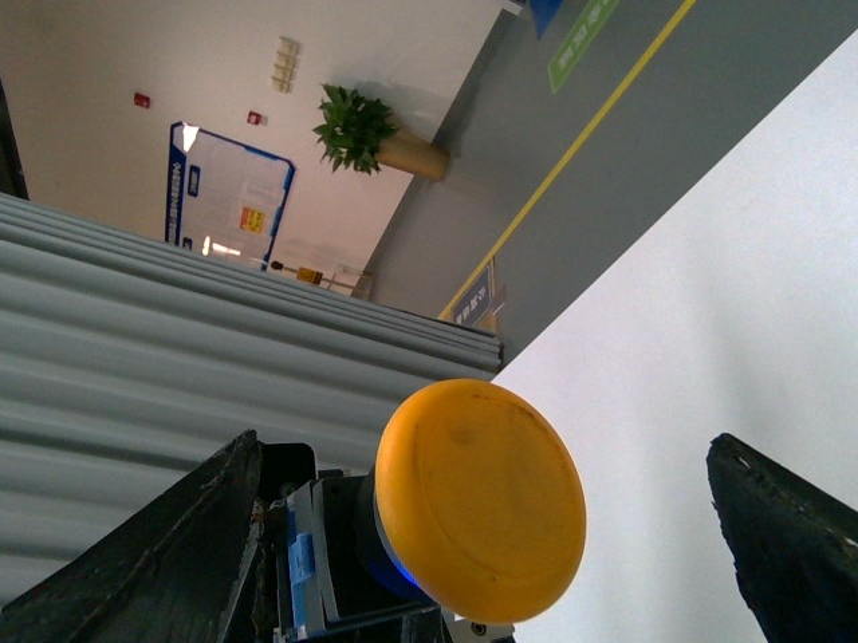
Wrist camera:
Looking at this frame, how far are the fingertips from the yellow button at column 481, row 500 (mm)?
25 millimetres.
